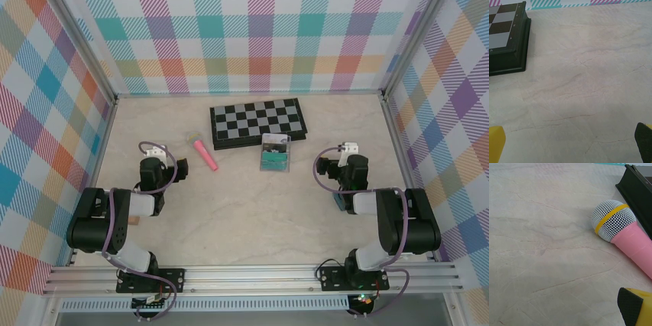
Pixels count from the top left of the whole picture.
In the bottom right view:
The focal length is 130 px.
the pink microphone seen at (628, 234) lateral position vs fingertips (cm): right 8.9
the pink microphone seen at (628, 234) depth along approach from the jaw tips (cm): 7.6
